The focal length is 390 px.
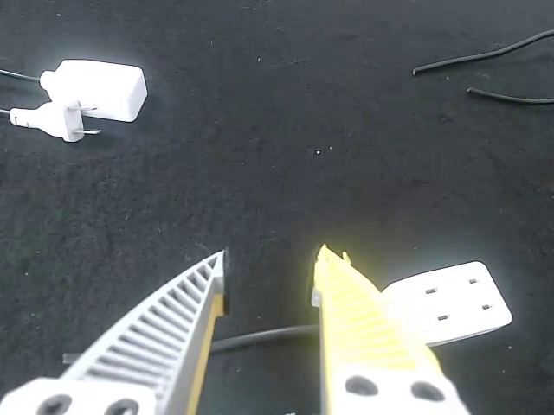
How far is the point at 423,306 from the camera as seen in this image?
6.64 inches

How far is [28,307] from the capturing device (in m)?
0.173

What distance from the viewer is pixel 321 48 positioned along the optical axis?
28.6 centimetres

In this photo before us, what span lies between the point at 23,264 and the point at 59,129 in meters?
0.076

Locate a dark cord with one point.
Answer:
(260, 338)

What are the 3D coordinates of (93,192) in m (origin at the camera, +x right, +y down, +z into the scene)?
(-0.091, -0.005, 0.207)

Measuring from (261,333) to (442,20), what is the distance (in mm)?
285

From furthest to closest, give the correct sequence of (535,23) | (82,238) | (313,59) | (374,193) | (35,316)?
(535,23) → (313,59) → (374,193) → (82,238) → (35,316)

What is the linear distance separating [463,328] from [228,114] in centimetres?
17.0

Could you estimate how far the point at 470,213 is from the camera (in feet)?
0.703

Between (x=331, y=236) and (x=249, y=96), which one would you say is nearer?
(x=331, y=236)

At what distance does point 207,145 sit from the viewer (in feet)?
0.751

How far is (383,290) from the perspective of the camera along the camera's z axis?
187mm

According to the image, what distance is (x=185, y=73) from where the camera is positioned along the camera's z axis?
0.861ft

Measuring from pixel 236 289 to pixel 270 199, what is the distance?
0.053 m

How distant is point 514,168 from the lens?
0.767 feet

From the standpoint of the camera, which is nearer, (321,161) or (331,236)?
(331,236)

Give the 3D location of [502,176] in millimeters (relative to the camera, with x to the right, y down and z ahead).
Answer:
(137, -14, 230)
